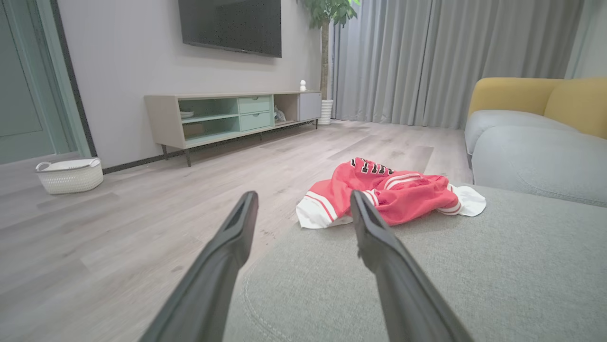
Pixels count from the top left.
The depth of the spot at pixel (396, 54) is 133.7 inches.
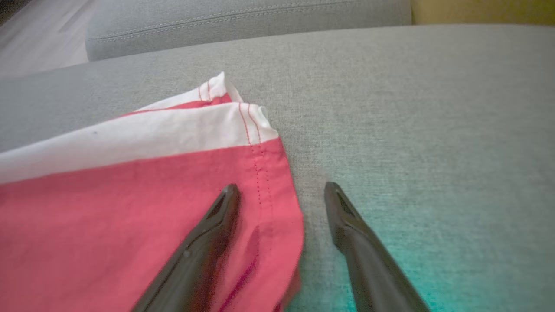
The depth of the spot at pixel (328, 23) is 11.6 inches.
